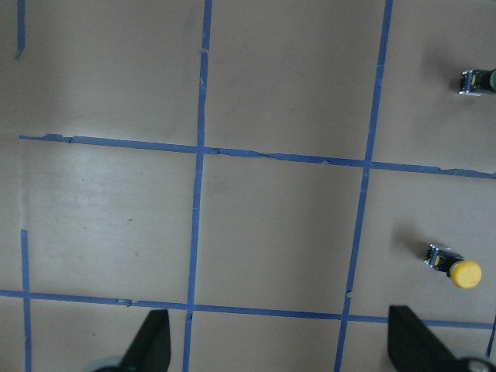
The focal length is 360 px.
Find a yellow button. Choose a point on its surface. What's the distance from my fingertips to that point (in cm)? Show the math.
Where the fingertips would meet: at (276, 315), depth ≈ 16.0 cm
Yellow button: at (466, 273), depth ≈ 46.5 cm
Ahead = object depth − fingertip depth = 46.5 − 16.0 = 30.5 cm
Right of the fingertips ≈ 26.8 cm
Down from the fingertips ≈ 5.5 cm
Straight-line distance = √(ahead² + right² + down²) = √(30.5² + 26.8² + 5.5²) = 41.0 cm
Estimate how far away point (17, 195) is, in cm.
51.3
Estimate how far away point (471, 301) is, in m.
0.56
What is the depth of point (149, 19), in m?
0.47
